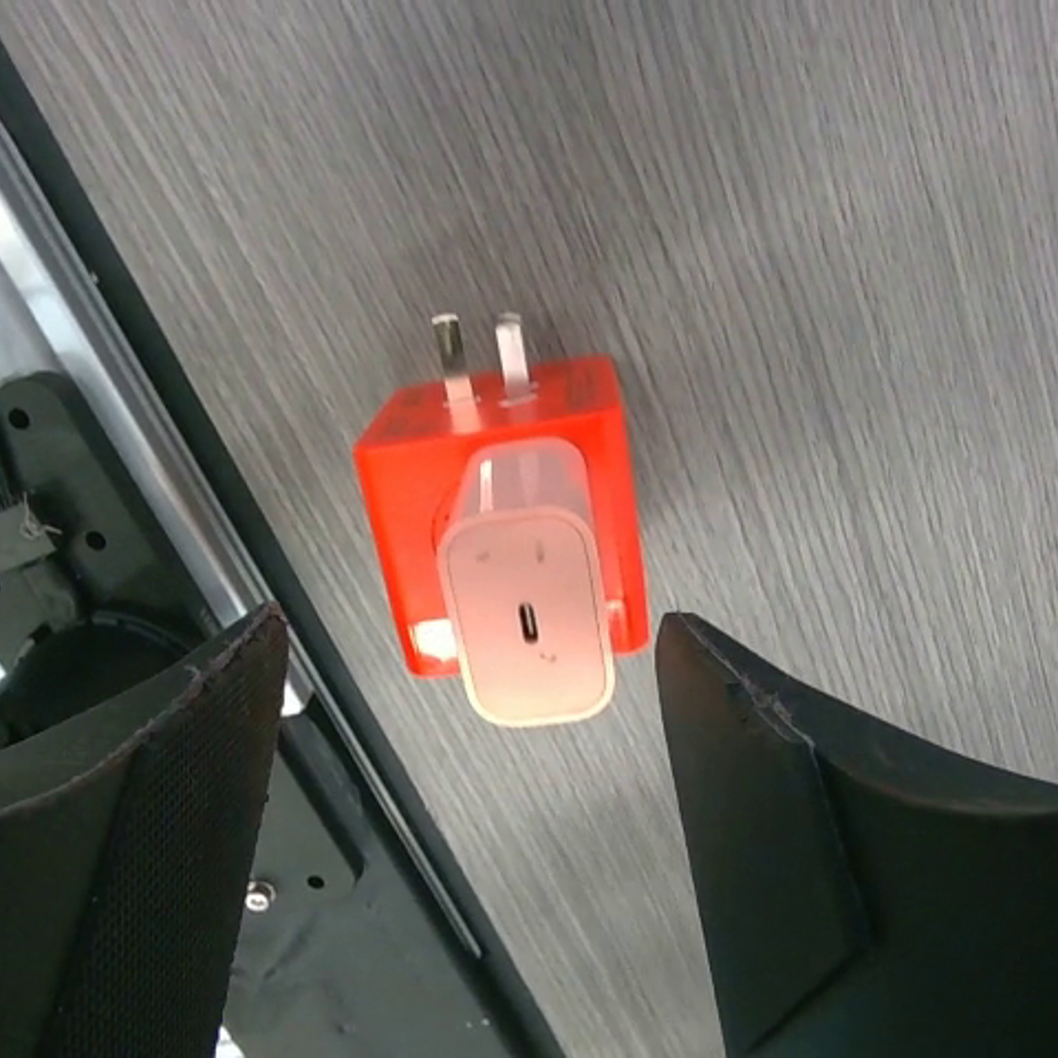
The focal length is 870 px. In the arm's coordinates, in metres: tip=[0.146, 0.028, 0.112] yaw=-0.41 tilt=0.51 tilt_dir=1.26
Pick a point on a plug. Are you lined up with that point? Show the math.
Plug: pixel (497, 472)
Going straight down, the gripper lands at: (477, 634)
Gap right in the picture: about 0.002 m
Gap up in the picture: about 0.024 m
Picture right, in the arm's axes = (cos(yaw), sin(yaw)) = (cos(-0.41), sin(-0.41)) = (0.917, -0.399)
Picture up, in the arm's axes = (-sin(yaw), cos(yaw)) = (0.399, 0.917)
Move = gap right * picture right + gap up * picture up = 0.002 * (0.917, -0.399) + 0.024 * (0.399, 0.917) = (0.011, 0.021) m
New position = tip + move = (0.146, 0.028) + (0.011, 0.021) = (0.157, 0.049) m
Length of the move = sqrt(0.011^2 + 0.021^2) = 0.024 m
Lined up (within 0.02 m)? 0.024 >= 0.02, so no
